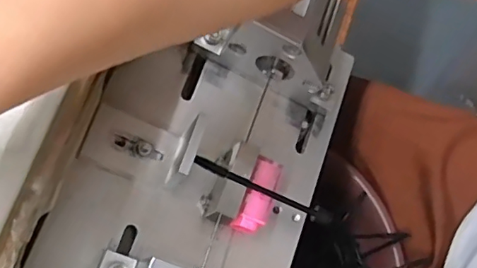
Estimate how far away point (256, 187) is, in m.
0.331
